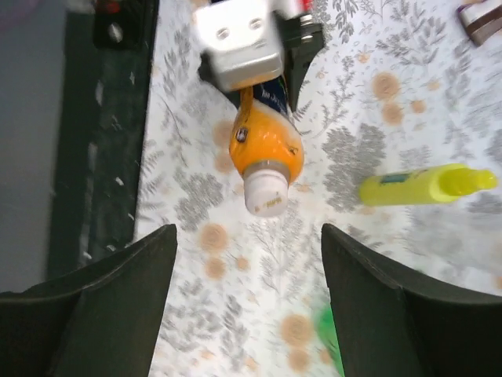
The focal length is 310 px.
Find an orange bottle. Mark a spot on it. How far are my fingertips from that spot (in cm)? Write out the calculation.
Where the fingertips would meet: at (248, 231), depth ≈ 14.9 cm
Orange bottle: at (265, 141), depth ≈ 21.9 cm
Forward = object depth - fingertip depth = 21.9 - 14.9 = 7.0 cm
Right of the fingertips ≈ 1.1 cm
Down from the fingertips ≈ -5.5 cm
Straight-line distance = sqrt(forward^2 + right^2 + down^2) = sqrt(7.0^2 + 1.1^2 + (-5.5)^2) = 9.0 cm
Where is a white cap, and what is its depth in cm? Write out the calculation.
Pixel: (265, 186)
Edge pixels: (266, 169), (266, 217)
Span in pixels = 217 - 169 = 48 px
Actual span ≈ 3.3 cm
Depth = focal length * actual span / span in pixels = 310 * 3.3 / 48 = 21.3 cm
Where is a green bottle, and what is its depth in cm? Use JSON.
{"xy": [326, 330], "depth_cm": 39.7}
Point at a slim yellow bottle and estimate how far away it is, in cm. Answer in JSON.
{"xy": [443, 184], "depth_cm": 26.3}
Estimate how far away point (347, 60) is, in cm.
44.1
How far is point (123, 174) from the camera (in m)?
0.436
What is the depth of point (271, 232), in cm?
43.0
